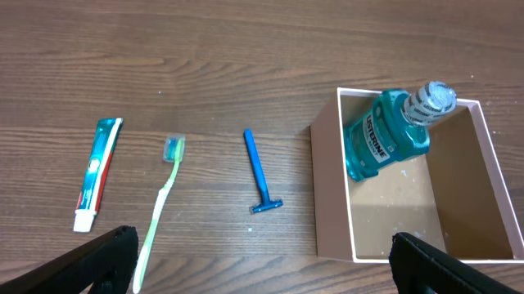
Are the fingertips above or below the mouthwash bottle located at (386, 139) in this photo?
Below.
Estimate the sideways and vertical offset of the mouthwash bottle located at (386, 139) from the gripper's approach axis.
Right 12.4 cm and down 3.7 cm.
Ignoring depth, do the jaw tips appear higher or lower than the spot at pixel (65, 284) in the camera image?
Higher.
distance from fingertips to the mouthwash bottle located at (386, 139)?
21.5 cm.
